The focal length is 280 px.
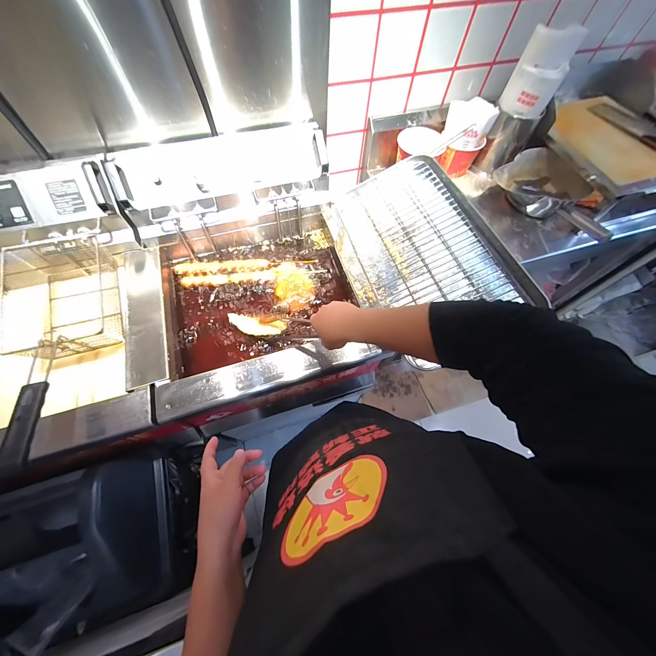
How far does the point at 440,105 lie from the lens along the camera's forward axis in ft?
2.633

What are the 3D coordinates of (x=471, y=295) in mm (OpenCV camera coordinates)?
(305, -69, 594)

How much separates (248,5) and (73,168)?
896 mm

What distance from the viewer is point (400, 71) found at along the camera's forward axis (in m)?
0.701

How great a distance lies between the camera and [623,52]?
32.76 inches

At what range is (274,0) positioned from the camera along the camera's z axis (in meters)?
0.970

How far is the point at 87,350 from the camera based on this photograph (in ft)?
2.055

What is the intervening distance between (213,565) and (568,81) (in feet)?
4.737

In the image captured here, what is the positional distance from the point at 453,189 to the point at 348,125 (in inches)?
15.07

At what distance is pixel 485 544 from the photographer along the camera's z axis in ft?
0.531

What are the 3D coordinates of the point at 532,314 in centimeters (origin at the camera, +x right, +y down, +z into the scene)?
(19.9, -1.3, 27.1)

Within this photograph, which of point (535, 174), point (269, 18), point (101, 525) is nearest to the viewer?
point (101, 525)

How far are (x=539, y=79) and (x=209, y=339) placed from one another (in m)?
1.020

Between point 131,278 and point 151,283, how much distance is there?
0.202 ft

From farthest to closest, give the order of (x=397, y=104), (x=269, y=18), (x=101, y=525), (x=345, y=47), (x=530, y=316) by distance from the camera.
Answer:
(x=269, y=18)
(x=397, y=104)
(x=345, y=47)
(x=101, y=525)
(x=530, y=316)

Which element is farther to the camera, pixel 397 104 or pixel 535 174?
pixel 535 174

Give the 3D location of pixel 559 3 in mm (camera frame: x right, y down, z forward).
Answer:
(561, -786, 674)

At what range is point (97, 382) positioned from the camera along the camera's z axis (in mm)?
630

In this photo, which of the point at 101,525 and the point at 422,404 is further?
the point at 422,404

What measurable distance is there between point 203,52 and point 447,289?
1.288 m

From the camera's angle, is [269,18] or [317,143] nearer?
[317,143]

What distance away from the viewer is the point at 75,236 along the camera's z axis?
63.6 centimetres

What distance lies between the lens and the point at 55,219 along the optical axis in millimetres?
620
